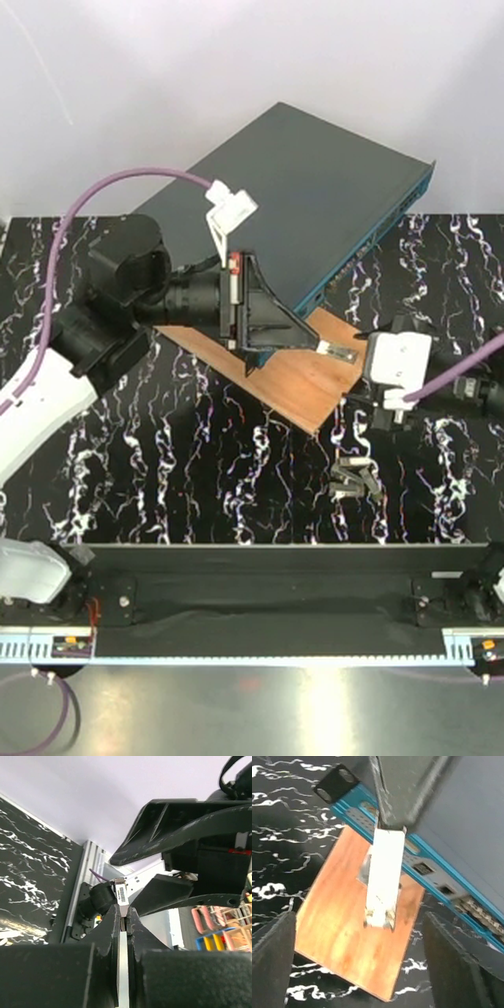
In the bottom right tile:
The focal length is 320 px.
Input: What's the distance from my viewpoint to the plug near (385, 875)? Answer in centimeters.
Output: 14 cm.
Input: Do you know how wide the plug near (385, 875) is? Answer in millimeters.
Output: 14 mm.
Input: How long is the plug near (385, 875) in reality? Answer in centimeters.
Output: 4 cm.
